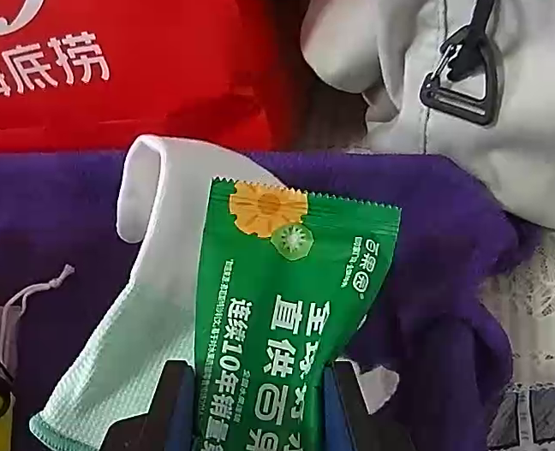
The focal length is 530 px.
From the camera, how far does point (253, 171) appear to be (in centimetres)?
19.6

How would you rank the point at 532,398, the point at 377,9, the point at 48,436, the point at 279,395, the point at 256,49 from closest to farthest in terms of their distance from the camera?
the point at 279,395 < the point at 48,436 < the point at 532,398 < the point at 377,9 < the point at 256,49

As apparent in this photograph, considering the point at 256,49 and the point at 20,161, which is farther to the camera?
the point at 20,161

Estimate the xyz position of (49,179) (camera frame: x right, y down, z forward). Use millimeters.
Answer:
(-126, -26, 272)

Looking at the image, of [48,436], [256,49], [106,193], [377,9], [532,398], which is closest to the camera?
[48,436]

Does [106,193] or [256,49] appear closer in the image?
[256,49]

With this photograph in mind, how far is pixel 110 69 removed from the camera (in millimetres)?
227

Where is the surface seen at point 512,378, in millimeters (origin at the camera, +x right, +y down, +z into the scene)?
(94, 60, 189)

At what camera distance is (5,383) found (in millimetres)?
196

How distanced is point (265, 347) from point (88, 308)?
14.6cm

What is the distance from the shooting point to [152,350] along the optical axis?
15.2 cm

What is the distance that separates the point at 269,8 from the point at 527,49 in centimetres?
11.8

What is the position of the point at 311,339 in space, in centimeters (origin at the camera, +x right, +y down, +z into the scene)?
(0.8, 2.7, 12.4)

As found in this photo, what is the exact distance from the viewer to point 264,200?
14.3 centimetres

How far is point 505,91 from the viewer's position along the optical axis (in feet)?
0.62

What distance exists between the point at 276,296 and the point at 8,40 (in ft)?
0.62

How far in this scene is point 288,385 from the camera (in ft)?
0.38

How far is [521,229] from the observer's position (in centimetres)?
23.3

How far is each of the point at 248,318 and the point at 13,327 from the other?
0.16 m

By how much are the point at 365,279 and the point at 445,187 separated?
0.304 feet

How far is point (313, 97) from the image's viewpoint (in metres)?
0.31

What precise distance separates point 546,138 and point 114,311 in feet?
0.56
